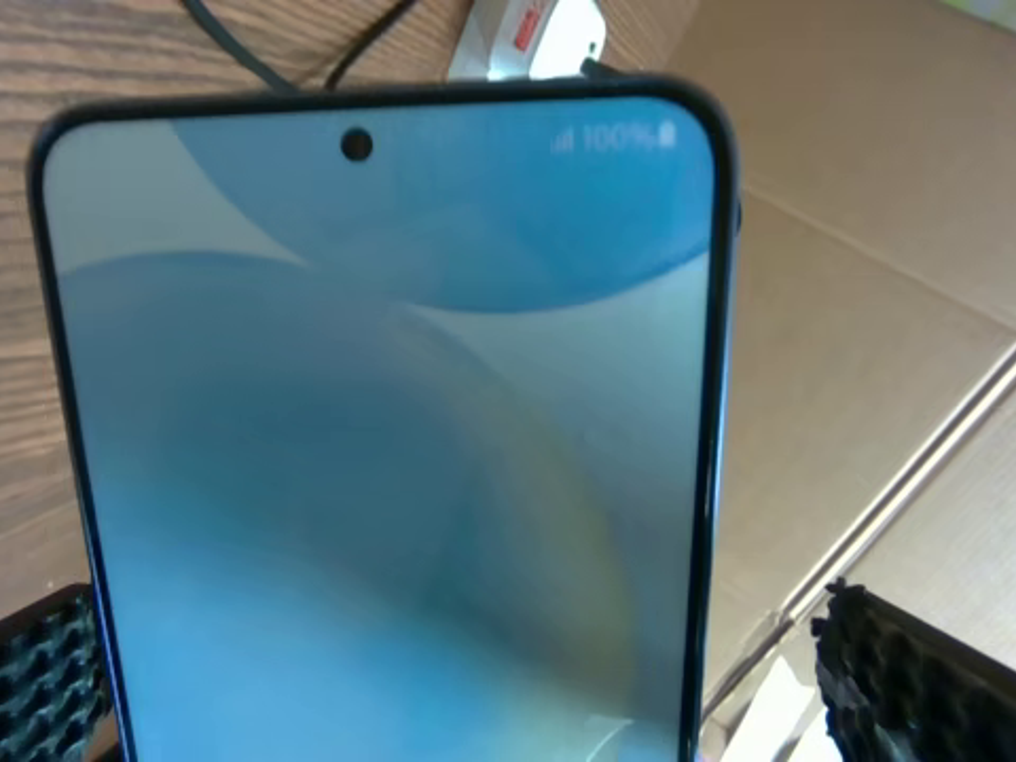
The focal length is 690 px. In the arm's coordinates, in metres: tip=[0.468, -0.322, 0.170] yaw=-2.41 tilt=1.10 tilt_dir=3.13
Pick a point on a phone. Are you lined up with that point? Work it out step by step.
Phone: at (390, 284)
Where the gripper would land, going straight down: (444, 625)
Gap right in the image ≈ 0.020 m, after correcting for the viewing angle (in raw pixels, the point is left of the landing spot)
Gap up in the image ≈ 0.041 m
Image right, in the arm's axes = (cos(yaw), sin(yaw)) = (cos(-2.41), sin(-2.41)) = (-0.744, -0.668)
Image up, in the arm's axes = (-sin(yaw), cos(yaw)) = (0.668, -0.744)
Move = gap right × image right + gap up × image up = 0.020 × (-0.744, -0.668) + 0.041 × (0.668, -0.744) = (0.013, -0.044) m
New position = tip + move = (0.468, -0.322) + (0.013, -0.044) = (0.481, -0.366) m
Length of the move = √(0.013² + (-0.044)²) = 0.046 m
Lined up (within 0.02 m)? 0.046 ≥ 0.02, so no
